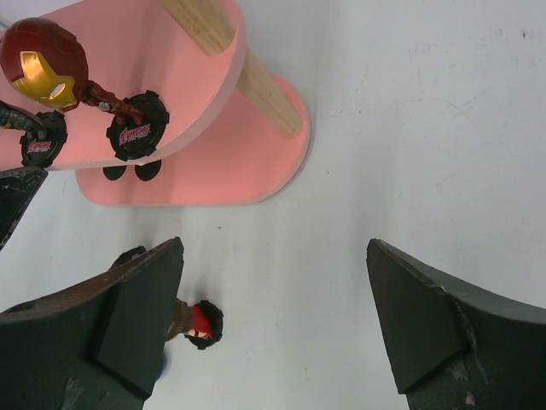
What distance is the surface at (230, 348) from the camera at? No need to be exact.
From the viewpoint of this photo, the surface at (230, 348) is 40 cm away.
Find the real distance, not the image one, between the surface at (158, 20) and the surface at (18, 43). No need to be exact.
The Euclidean distance from the surface at (158, 20) to the surface at (18, 43) measures 13 cm.
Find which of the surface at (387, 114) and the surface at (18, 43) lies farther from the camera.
From the camera's viewpoint, the farther of the surface at (387, 114) and the surface at (18, 43) is the surface at (387, 114).
